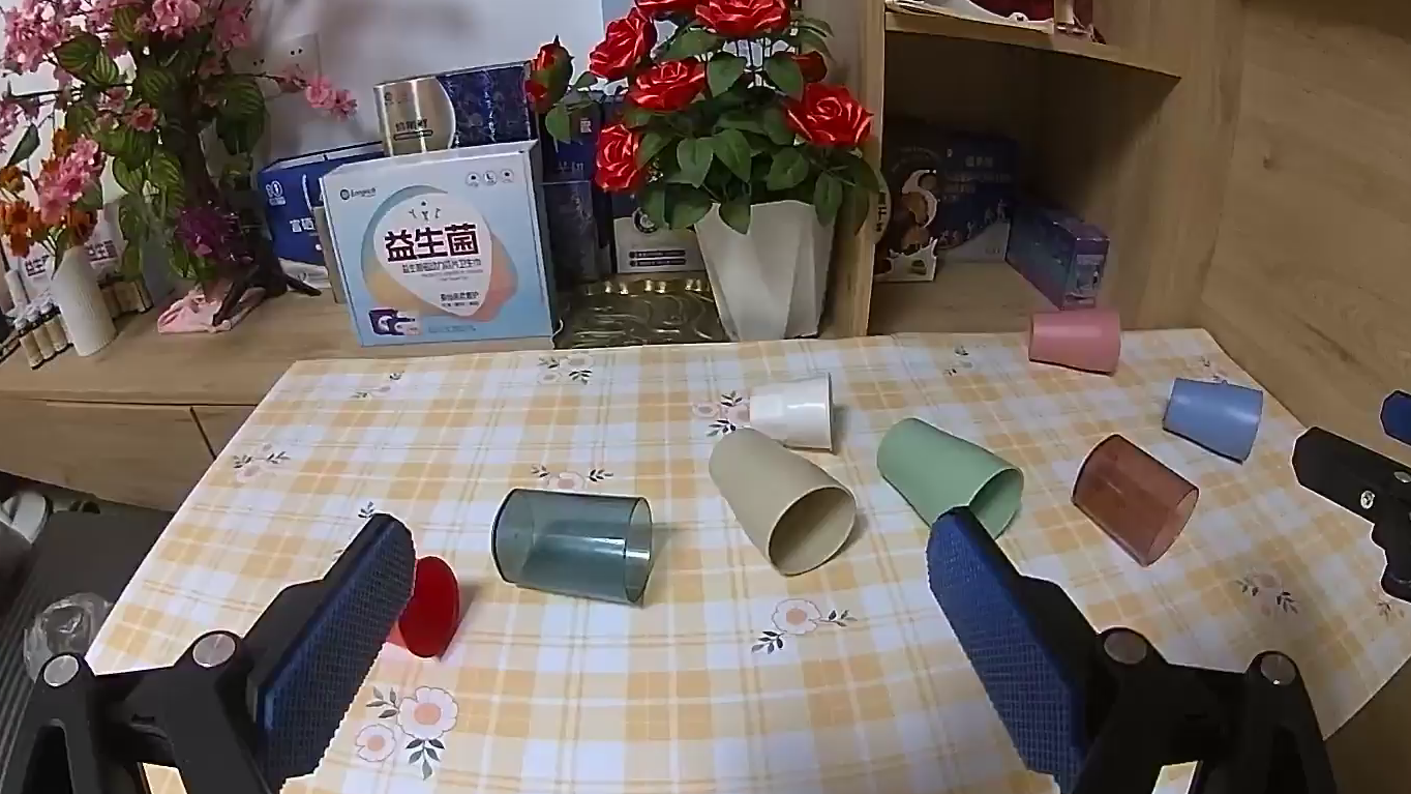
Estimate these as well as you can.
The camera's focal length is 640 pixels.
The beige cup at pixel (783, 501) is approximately 63 mm in width.
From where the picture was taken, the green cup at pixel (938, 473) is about 412 mm away.
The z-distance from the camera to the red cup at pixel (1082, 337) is 591 mm.
